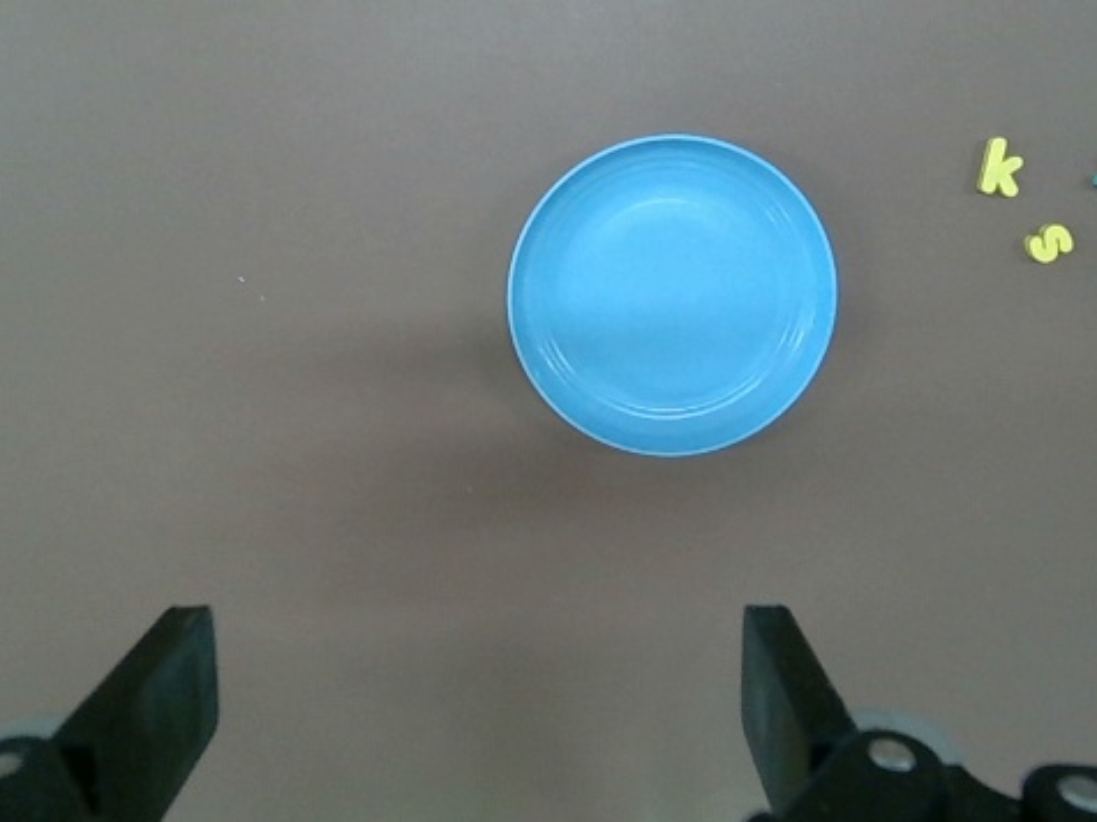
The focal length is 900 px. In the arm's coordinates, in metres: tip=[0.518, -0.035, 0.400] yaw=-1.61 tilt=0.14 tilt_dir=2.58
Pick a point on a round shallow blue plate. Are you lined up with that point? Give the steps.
Round shallow blue plate: at (673, 299)
Where the gripper would land: (566, 253)
Error right in the image ≈ 0.066 m
Error up in the image ≈ -0.029 m
Image right, in the arm's axes = (cos(yaw), sin(yaw)) = (cos(-1.61), sin(-1.61)) = (-0.039, -0.999)
Image up, in the arm's axes = (-sin(yaw), cos(yaw)) = (0.999, -0.039)
Move = error right × image right + error up × image up = 0.066 × (-0.039, -0.999) + (-0.029) × (0.999, -0.039) = (-0.032, -0.065) m
Goal = tip + move = (0.518, -0.035) + (-0.032, -0.065) = (0.486, -0.100) m
Distance to move = √((-0.032)² + (-0.065)²) = 0.072 m
Lined up (within 0.02 m)? 0.072 ≥ 0.02, so no
